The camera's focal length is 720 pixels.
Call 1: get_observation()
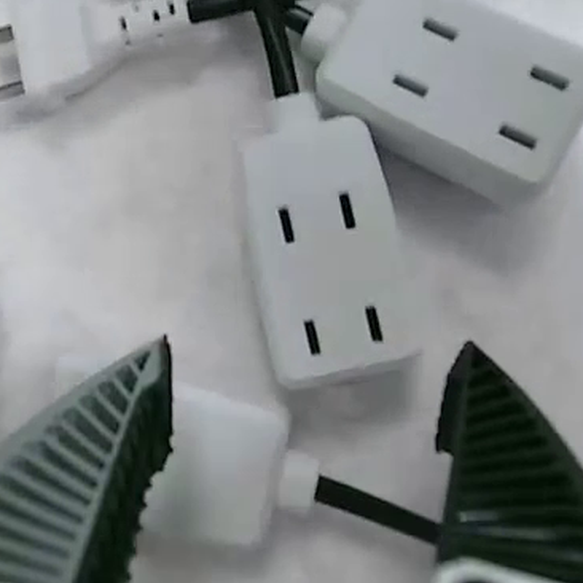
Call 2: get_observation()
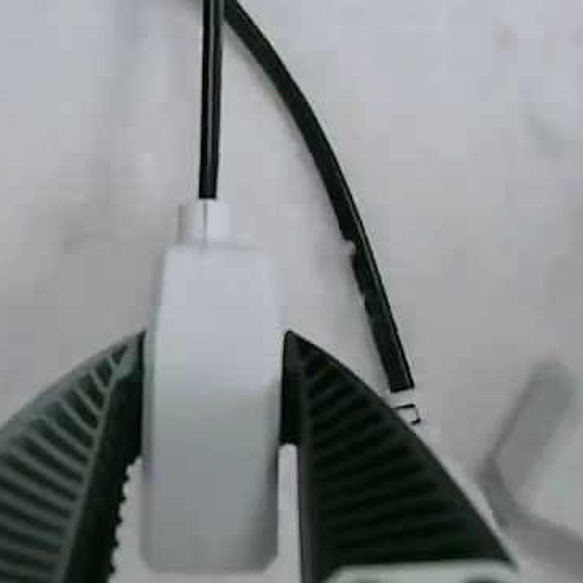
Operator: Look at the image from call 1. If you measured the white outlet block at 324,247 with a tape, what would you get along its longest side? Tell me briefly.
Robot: About 5.4 cm.
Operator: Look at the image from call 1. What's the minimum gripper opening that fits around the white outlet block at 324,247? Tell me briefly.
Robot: Just about 2.7 cm.
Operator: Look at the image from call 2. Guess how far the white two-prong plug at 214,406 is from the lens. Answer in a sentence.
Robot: It's 11.0 cm away.
